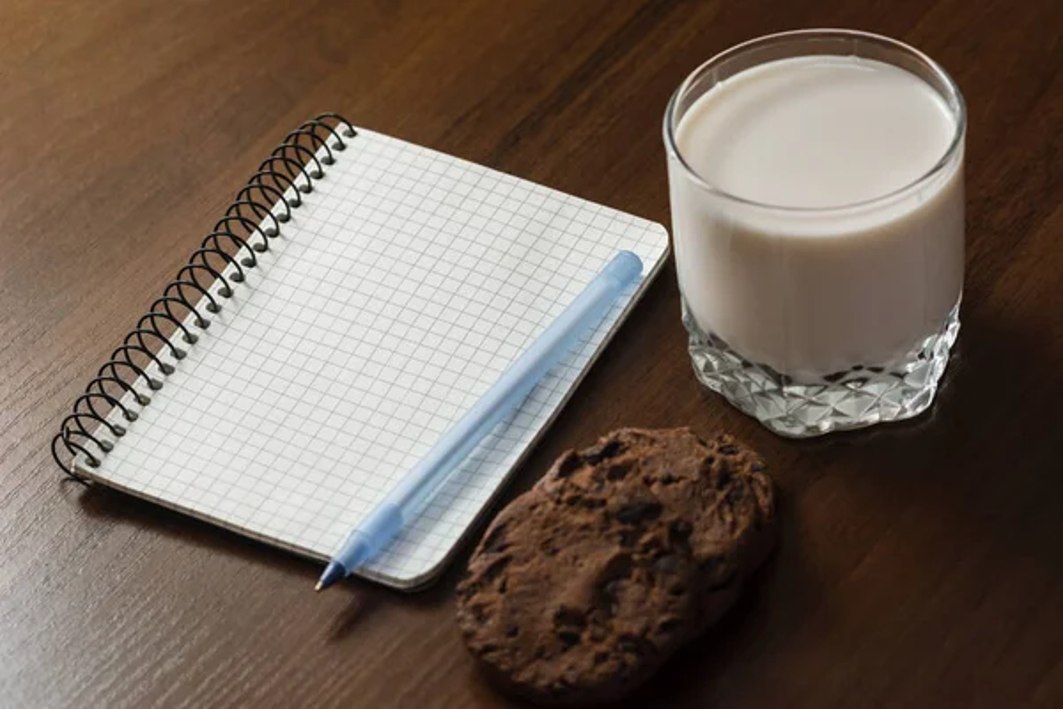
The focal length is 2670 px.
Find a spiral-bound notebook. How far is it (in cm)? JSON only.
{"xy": [346, 344], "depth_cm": 67.0}
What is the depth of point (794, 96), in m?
0.614
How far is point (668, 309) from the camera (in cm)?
67.0
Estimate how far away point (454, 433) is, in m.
0.636
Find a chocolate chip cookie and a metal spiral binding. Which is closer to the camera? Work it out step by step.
Chocolate chip cookie: pixel (613, 564), depth ≈ 58.9 cm
Metal spiral binding: pixel (197, 288), depth ≈ 68.5 cm
Compare the depths: 58.9 < 68.5
Closer to the camera: chocolate chip cookie
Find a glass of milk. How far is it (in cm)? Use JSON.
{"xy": [817, 225], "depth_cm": 58.6}
